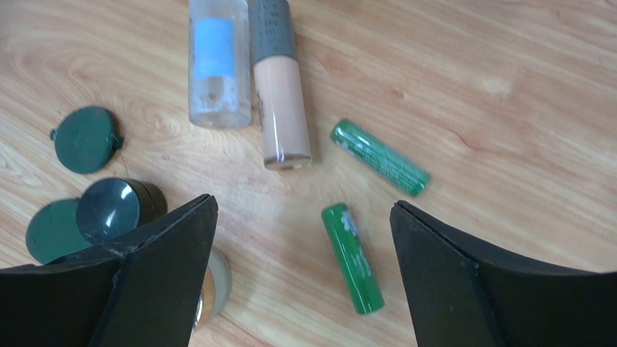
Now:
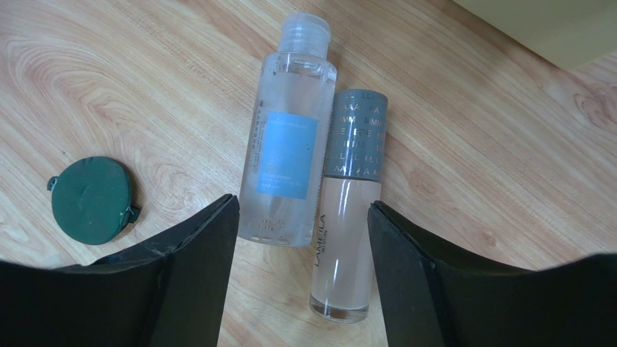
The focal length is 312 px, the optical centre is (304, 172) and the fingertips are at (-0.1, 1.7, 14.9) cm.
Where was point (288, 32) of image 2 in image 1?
out of view
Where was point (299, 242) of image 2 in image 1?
[235, 109]
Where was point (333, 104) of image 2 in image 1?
[248, 14]
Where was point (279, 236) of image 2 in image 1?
[218, 106]
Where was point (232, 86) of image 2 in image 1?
[177, 32]
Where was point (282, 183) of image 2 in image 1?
[212, 67]
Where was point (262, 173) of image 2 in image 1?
[197, 64]
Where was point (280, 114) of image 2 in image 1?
[203, 21]
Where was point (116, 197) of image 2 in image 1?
[102, 130]
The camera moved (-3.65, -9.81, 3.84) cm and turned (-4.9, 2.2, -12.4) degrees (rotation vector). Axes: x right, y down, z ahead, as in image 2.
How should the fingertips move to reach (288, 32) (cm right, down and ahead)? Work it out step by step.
Match in image 1: out of view, so can't triangulate
Depth ~ 16.1 cm
Right of the camera = (x - centre x) * depth / focal length = (288 - 304) * 16.1 / 312 = -0.8 cm
Down from the camera = (y - centre y) * depth / focal length = (32 - 172) * 16.1 / 312 = -7.2 cm
Offset = (right, down, depth) - fingertips = (-0.8, -7.2, 16.1) - (-0.1, 1.7, 14.9) = (-0.7, -8.9, 1.2) cm
Between the fingers? no
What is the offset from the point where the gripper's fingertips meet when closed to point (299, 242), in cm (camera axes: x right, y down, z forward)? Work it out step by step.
Match in image 1: (235, 109)
Lens distortion: small
Corrected for the turn = (235, 109) rotated by (4.9, -2.2, 12.4) degrees = (239, 65)
Shift in y = 65 - 242 = -177 px
Pixels from centre = 65 - 172 = -107 px
Depth = (focal length * move down - pixels from centre * move ahead) / shift = (312 * (-9.81) - (-107) * 3.84) / (-177) = (-3060.72 - (-410.88)) / (-177) = -2649.84 / (-177) = 15.0 cm
Right of the camera = (x - centre x) * depth / focal length = (299 - 304) * 15.0 / 312 = -0.2 cm
Down from the camera = (y - centre y) * depth / focal length = (242 - 172) * 15.0 / 312 = 3.4 cm
Offset = (right, down, depth) - fingertips = (-0.2, 3.4, 15.0) - (-0.1, 1.7, 14.9) = (-0.1, 1.7, 0.1) cm
Between the fingers? maybe
